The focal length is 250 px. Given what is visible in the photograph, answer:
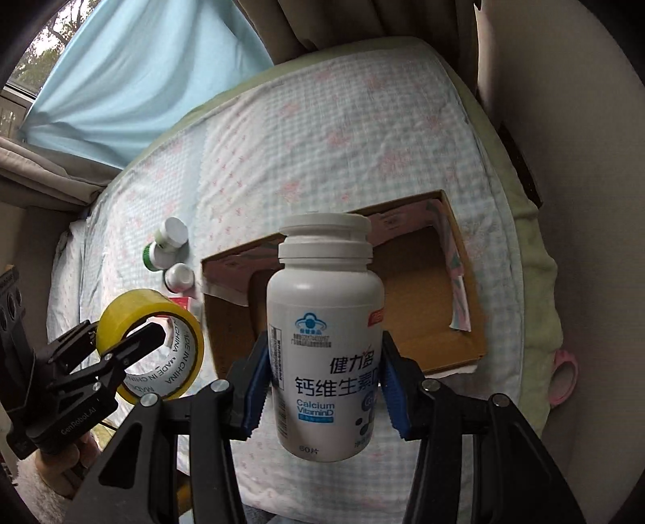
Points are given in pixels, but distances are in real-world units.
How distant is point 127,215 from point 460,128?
928 millimetres

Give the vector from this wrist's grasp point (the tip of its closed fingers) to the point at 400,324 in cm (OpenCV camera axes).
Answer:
(10.0, 2.8, 17.8)

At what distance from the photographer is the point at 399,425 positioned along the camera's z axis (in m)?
0.07

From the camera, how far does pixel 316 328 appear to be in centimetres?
8.2

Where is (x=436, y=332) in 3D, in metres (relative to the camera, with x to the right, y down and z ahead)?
(0.142, 0.072, 0.280)

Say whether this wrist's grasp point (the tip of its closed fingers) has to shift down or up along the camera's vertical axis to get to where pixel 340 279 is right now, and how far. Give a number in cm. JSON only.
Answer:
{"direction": "up", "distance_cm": 3.5}

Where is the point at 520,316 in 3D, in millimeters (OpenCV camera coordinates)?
(257, 54, 243)

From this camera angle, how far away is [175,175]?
1.764ft

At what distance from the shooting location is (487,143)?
0.30 m

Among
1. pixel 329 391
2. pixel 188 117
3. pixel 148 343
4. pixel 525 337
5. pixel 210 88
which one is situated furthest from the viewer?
pixel 210 88

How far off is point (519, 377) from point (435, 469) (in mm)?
315

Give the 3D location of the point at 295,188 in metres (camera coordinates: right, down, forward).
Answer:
(-0.046, -0.146, 0.395)

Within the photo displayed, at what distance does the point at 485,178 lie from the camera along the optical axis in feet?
0.93

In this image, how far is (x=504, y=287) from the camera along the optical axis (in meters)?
0.26

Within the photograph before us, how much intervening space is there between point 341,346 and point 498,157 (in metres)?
0.41

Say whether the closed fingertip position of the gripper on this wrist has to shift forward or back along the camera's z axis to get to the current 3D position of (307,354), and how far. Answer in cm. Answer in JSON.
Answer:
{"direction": "back", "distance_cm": 4.6}

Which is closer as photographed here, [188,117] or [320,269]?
[320,269]

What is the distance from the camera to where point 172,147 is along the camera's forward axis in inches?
22.13

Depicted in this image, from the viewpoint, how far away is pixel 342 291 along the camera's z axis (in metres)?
0.08

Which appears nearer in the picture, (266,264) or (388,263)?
(388,263)

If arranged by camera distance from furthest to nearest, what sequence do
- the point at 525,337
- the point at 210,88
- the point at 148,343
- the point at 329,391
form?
the point at 210,88, the point at 525,337, the point at 148,343, the point at 329,391

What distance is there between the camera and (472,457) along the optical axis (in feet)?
0.77

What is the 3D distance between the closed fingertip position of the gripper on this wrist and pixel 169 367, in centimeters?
16.4

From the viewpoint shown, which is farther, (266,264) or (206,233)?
(206,233)

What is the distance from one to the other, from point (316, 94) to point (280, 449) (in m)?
0.68

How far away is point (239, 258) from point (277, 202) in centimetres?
13.6

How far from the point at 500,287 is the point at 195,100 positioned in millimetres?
1143
